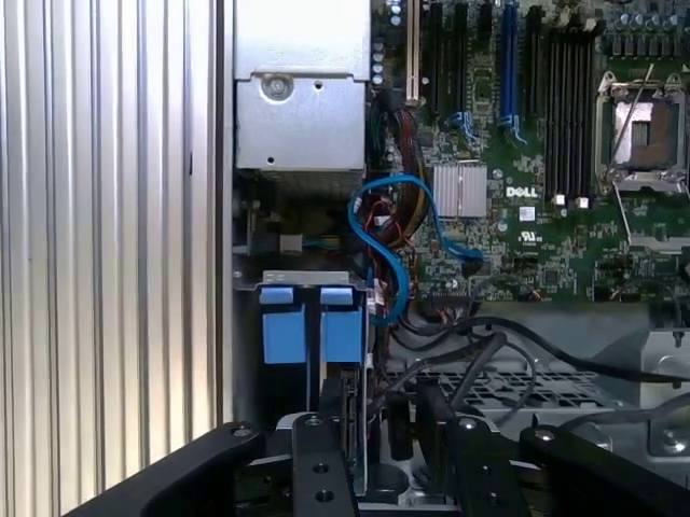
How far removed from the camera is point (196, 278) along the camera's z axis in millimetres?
366

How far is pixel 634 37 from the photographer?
0.355 metres

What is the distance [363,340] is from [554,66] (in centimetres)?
29.3

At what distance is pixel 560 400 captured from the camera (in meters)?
0.302

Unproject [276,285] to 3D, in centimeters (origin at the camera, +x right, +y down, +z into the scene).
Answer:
(-3.5, 1.1, 22.0)

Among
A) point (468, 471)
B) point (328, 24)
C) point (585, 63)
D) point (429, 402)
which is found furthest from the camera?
point (585, 63)

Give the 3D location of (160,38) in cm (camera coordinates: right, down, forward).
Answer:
(-15.6, -19.2, 35.9)

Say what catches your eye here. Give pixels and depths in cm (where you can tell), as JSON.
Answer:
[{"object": "disk", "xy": [340, 330], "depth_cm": 22.1}, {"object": "motherboard", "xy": [519, 225], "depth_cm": 36.1}, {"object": "power supply", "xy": [302, 108], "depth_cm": 20.6}, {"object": "blue cable", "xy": [398, 273]}]

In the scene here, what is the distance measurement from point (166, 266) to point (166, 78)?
161mm

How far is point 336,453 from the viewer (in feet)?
0.340

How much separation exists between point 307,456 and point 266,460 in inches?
0.48

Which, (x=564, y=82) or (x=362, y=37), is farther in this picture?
(x=564, y=82)

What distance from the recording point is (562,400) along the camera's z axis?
0.302 metres

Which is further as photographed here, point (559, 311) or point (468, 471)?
point (559, 311)

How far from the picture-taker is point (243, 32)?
201mm

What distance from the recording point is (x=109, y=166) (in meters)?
0.359

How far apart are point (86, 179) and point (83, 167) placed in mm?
10

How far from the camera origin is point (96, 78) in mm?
356
